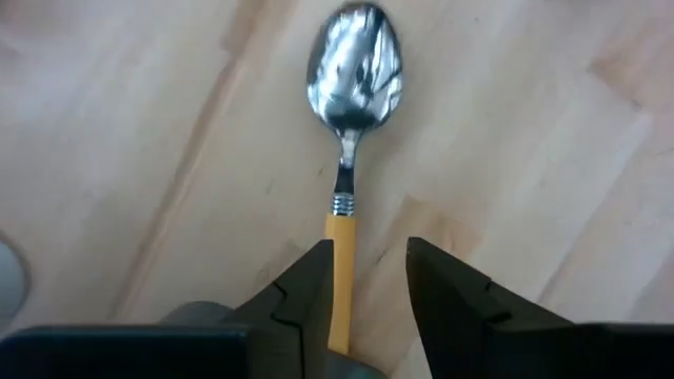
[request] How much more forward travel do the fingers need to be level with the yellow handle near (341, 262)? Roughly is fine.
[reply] Roughly 0.04 m ahead of the tips.
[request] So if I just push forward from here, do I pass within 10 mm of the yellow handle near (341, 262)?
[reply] no
